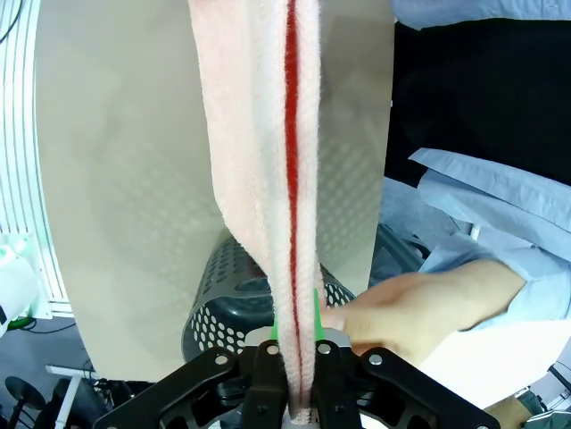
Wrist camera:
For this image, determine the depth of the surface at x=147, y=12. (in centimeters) 38.4 cm
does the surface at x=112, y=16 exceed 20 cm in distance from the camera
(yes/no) yes
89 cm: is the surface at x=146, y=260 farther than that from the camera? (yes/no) no
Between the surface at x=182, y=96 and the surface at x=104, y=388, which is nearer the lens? the surface at x=182, y=96
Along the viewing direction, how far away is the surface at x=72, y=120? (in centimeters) 41.5 cm
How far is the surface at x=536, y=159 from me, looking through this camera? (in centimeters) 29.6 cm
